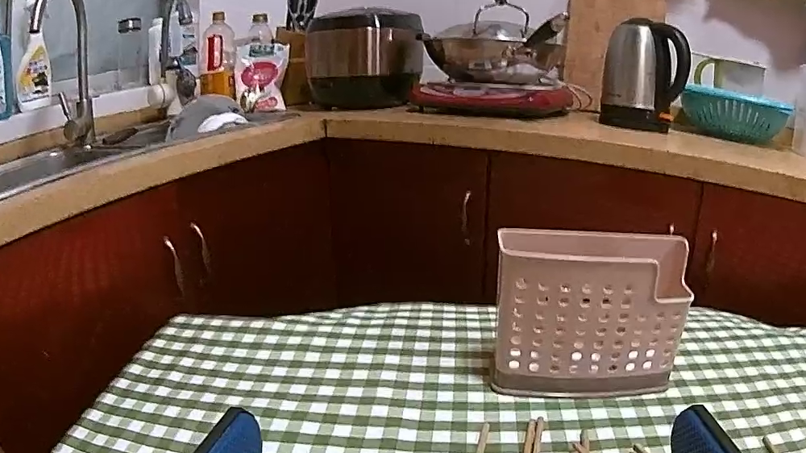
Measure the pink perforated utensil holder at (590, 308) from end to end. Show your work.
Physical size ≈ 15.7 cm
Edges: (589, 396), (597, 232)
Size in pixels = √((597 − 589)² + (396 − 232)²) = 164 px
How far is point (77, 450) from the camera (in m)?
0.33
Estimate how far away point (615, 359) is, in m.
0.45
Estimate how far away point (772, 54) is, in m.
1.01
